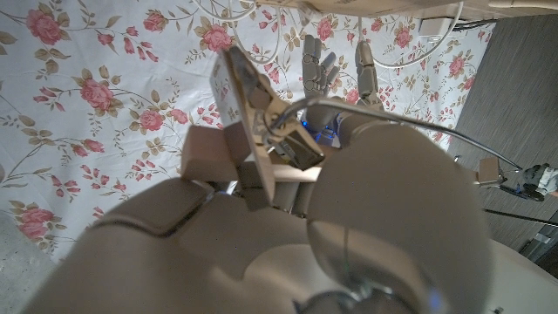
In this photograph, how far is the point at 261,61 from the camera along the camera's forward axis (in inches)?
20.09

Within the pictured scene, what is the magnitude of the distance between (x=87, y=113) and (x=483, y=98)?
2301mm

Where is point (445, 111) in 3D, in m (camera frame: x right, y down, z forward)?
(0.729, -0.217, 0.865)

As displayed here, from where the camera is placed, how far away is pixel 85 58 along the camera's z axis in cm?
39.5

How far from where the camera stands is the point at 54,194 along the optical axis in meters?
0.48

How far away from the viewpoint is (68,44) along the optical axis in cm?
37.8

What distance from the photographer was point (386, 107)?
721mm

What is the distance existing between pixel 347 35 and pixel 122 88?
0.59m

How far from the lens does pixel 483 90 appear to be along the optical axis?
1.50 metres

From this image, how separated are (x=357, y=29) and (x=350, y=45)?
0.04m

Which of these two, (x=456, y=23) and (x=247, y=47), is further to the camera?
(x=456, y=23)

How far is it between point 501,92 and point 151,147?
220.6cm

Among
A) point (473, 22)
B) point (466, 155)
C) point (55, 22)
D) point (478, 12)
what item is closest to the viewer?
point (55, 22)

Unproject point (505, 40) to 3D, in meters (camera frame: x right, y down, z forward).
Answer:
(1.555, -0.796, 1.355)

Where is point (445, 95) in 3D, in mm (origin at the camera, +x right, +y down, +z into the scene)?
(699, -270, 830)

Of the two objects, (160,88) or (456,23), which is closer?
(160,88)

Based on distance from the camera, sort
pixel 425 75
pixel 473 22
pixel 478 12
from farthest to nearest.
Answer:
pixel 425 75, pixel 473 22, pixel 478 12

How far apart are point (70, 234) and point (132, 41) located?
1.702ft

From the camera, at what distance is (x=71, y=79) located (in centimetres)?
40.2

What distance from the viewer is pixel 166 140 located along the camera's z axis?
0.52 metres

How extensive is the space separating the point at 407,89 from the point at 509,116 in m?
1.36

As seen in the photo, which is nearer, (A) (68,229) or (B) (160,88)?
(B) (160,88)

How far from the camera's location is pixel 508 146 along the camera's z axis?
144.2cm
